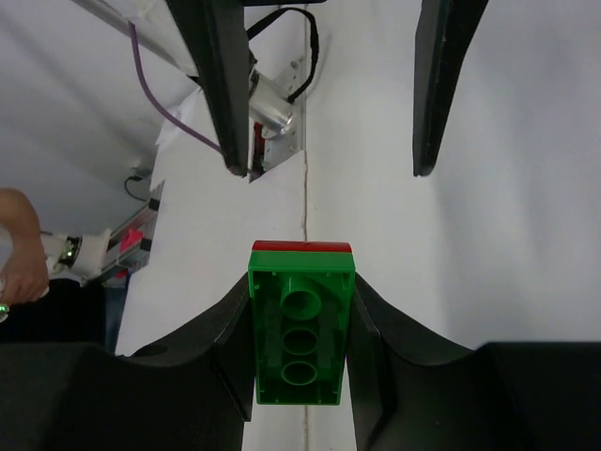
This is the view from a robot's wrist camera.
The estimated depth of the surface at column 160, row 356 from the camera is 2.8 inches.
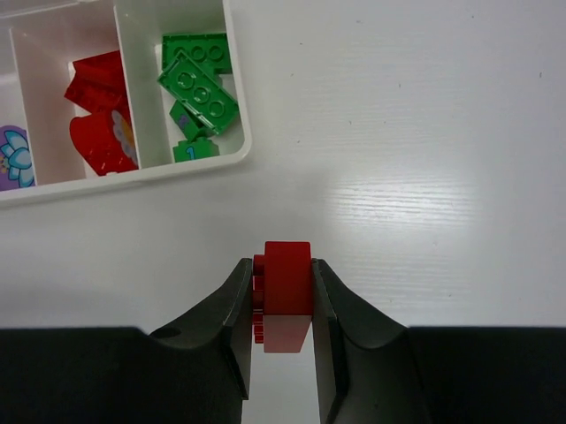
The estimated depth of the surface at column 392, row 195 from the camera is 12.3 inches.
